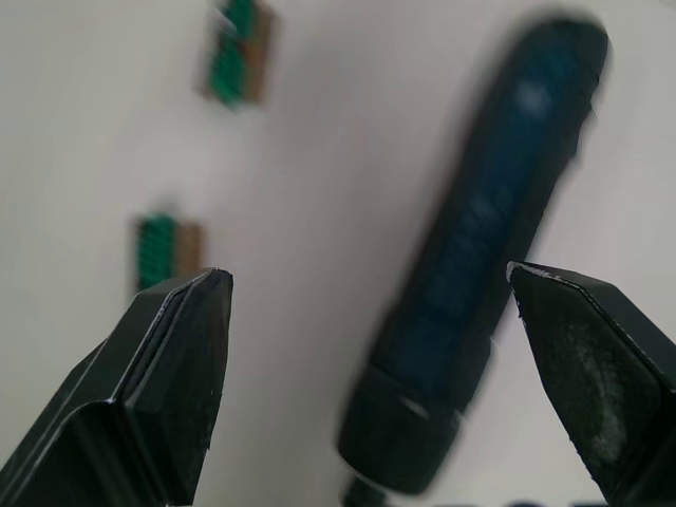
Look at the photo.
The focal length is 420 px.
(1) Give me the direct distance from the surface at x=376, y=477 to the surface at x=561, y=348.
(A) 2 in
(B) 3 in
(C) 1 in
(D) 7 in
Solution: B
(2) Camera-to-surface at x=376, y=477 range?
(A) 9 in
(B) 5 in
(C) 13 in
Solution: B
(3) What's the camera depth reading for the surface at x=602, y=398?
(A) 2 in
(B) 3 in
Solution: B
